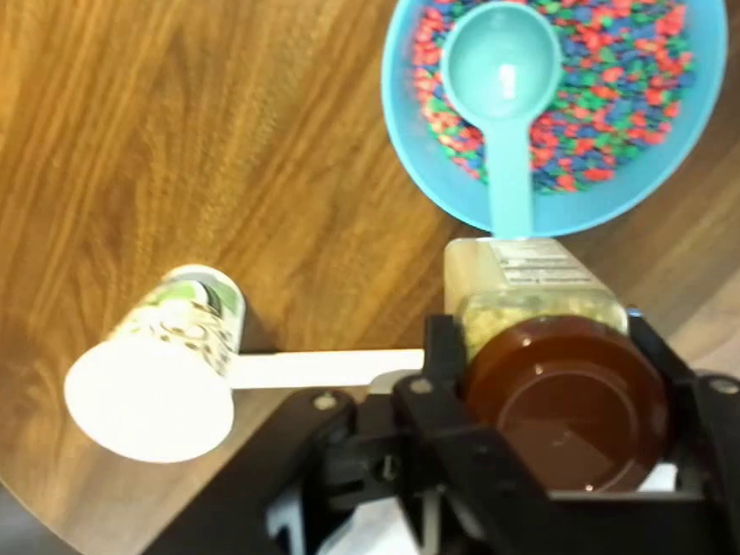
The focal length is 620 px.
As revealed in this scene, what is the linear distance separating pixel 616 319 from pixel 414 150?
0.220 metres

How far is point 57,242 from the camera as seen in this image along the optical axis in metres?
0.441

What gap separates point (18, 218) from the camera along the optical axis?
1.420ft

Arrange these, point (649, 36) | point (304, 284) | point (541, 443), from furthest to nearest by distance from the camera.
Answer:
point (304, 284), point (649, 36), point (541, 443)

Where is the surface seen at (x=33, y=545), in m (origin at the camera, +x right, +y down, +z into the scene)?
(-0.523, 0.419, 1.010)

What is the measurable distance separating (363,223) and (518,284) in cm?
28.0

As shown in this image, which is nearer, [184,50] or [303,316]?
[184,50]

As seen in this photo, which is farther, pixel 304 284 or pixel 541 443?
pixel 304 284

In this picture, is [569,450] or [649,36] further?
[649,36]

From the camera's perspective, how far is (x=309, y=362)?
48.8 centimetres

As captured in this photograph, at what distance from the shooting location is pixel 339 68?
379 millimetres

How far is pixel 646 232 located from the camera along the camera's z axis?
0.431 metres

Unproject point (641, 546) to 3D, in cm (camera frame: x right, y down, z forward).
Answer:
(3.7, 3.7, 8.2)

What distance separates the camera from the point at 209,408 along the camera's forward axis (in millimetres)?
363

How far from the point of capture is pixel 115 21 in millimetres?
370

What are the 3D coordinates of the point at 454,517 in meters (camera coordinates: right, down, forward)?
(0.013, 0.037, 0.094)

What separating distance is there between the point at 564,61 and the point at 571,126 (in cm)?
3.6

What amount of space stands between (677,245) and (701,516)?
0.395 metres

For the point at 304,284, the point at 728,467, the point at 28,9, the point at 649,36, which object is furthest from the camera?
the point at 304,284

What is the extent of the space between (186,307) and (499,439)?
32.1 centimetres

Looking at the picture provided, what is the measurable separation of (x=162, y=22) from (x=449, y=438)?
346mm

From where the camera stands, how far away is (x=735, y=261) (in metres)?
0.444

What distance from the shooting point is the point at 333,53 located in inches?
14.76
